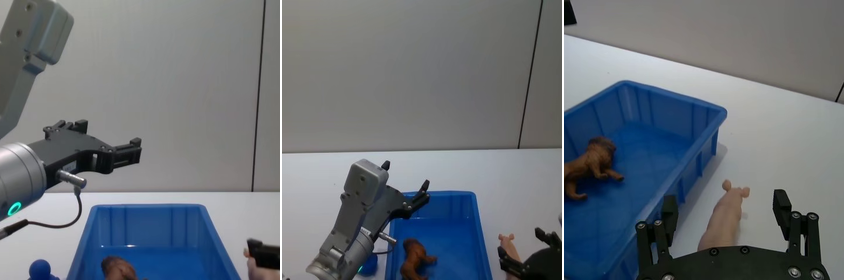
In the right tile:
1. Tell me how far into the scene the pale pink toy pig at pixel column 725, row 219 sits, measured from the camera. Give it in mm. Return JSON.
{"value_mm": 215}
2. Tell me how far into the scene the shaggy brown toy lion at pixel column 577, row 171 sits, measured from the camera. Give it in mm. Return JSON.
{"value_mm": 284}
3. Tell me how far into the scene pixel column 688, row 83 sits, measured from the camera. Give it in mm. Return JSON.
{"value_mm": 530}
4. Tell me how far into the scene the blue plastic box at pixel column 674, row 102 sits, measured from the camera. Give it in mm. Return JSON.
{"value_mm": 343}
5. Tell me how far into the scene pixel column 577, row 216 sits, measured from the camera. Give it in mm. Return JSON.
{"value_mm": 268}
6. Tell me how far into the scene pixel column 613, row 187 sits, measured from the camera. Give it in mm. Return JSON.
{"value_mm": 299}
